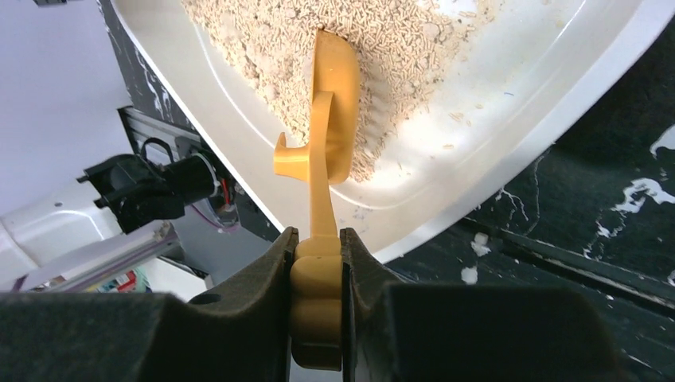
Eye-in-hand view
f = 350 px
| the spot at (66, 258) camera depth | 0.670 metres |
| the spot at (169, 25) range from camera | 0.331 metres |
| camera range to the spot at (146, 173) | 0.406 metres |
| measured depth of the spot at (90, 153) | 0.648 metres |
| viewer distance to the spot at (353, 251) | 0.111 metres |
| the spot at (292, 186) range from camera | 0.335 metres |
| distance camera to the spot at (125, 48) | 0.547 metres |
